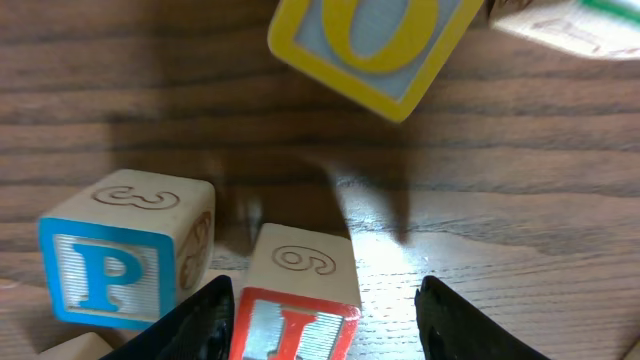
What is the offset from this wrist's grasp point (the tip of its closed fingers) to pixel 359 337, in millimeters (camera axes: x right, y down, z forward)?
(15, 26, 28)

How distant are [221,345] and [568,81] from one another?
119 mm

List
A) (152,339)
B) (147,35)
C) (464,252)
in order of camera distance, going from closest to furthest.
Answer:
(152,339), (147,35), (464,252)

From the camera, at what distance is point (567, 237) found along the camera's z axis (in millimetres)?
106

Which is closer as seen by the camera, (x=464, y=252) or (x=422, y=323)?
(x=422, y=323)

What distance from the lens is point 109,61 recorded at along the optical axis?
0.09 meters

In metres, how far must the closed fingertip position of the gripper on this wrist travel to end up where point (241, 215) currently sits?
0.03

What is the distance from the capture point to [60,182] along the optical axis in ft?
0.33

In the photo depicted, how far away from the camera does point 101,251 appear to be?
7.3cm

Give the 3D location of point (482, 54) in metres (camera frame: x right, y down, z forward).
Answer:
(0.042, -0.033, 0.085)

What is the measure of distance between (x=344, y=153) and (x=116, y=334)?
0.11 metres

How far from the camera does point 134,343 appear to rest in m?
0.06

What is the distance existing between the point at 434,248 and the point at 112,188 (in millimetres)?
98

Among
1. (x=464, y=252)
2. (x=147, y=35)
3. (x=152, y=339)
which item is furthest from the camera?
(x=464, y=252)

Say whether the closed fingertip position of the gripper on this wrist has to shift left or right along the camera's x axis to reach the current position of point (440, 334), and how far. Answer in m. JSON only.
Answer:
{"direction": "right", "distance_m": 0.028}

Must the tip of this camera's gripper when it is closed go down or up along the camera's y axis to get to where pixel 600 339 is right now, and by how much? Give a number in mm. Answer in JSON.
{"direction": "down", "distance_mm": 27}

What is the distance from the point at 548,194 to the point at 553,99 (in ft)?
0.10

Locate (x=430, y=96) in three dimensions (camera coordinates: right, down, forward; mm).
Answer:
(30, -23, 90)

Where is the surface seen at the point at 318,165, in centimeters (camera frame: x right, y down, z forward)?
(-0.1, -0.4, 9.7)

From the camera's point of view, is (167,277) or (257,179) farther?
(257,179)

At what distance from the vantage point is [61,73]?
8.7 centimetres

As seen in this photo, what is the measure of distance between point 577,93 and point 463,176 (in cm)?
3.7

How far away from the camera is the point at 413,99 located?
0.200 ft

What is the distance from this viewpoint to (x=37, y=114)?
3.61 inches

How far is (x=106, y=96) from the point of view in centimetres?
9.0

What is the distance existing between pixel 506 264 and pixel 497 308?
0.064ft
